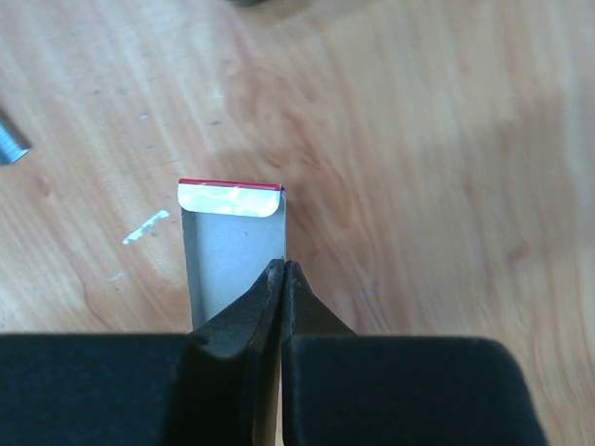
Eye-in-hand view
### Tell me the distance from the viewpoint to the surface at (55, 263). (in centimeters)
About 17.9 centimetres.

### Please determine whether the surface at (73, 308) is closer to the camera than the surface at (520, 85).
No.

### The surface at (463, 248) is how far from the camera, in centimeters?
Its depth is about 16.7 centimetres.

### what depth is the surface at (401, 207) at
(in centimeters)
I'd estimate 16.2 centimetres.

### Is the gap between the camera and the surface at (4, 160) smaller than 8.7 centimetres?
No.

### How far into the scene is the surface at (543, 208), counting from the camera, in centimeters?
About 15.9 centimetres.

